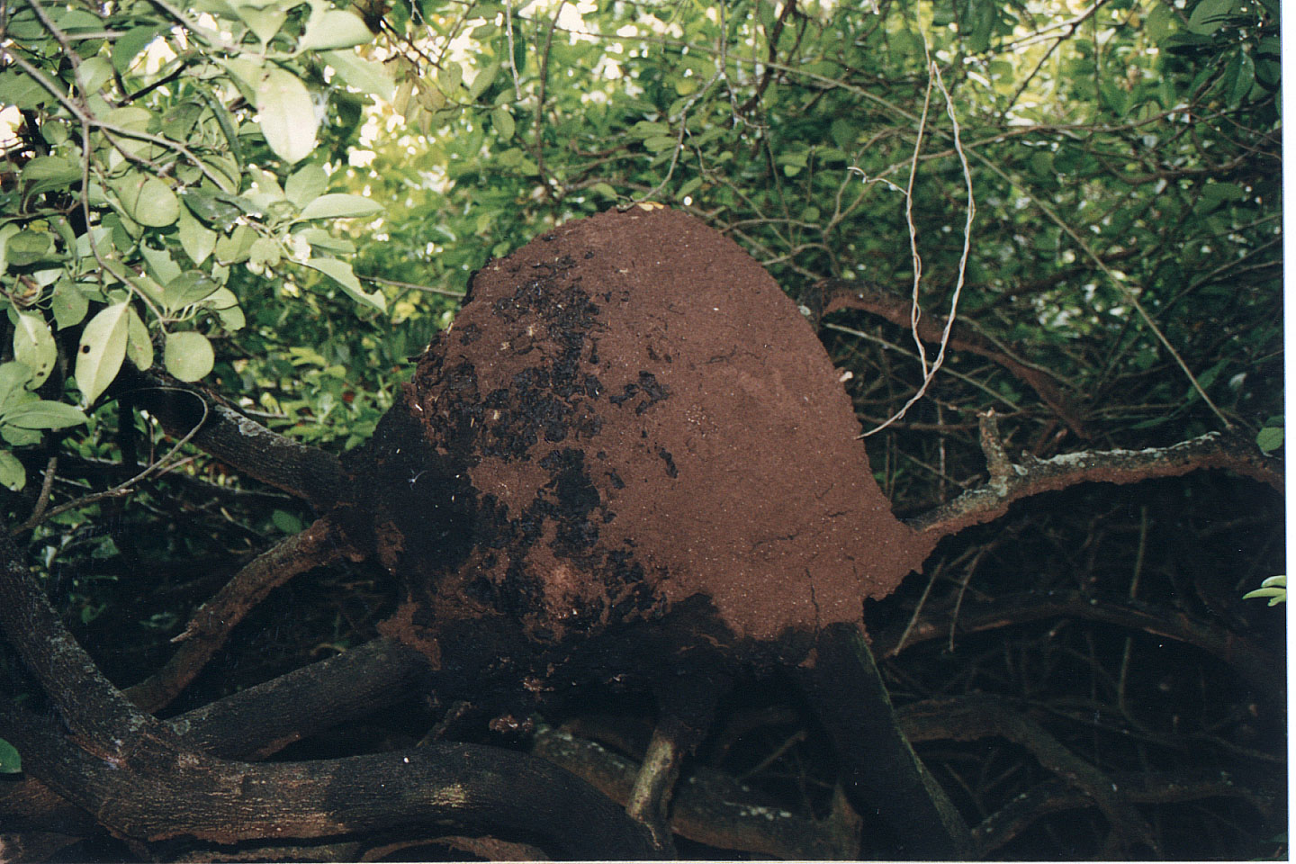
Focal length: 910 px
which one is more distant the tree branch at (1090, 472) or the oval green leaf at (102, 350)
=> tree branch
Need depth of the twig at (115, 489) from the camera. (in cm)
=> 84.5
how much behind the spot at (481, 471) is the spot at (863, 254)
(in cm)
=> 53.5
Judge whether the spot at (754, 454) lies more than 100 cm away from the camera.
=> no
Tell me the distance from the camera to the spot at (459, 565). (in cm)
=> 72.0
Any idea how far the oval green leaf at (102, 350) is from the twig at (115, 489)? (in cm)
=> 35.8
